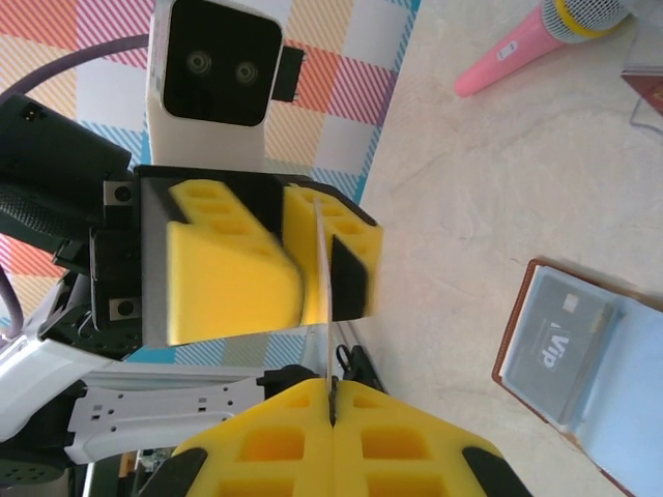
Question: Estimate depth: the surface at (372, 70). Answer in centimeters.
Answer: That's 62.9 cm.

Question: Compute the depth of the surface at (439, 396) in camera coordinates. Answer in centimeters.
Answer: Its depth is about 40.0 cm.

Question: The surface at (570, 445) from the surface at (439, 396), distance? Answer in centimeters.
Answer: Roughly 14.6 cm in a straight line.

Question: Please report the distance between the lens and the surface at (291, 194). Answer in centimeters.
Answer: Approximately 14.9 cm.

Question: Less than 40 cm between the lens and the surface at (126, 198)? (yes/no)
Answer: yes

Question: Quick one: depth of the surface at (570, 445)? Answer in centimeters.
Answer: That's 26.3 cm.

Question: The surface at (126, 198) to the surface at (580, 36), how far? Answer in centimeters.
Answer: That's roughly 29.4 cm.

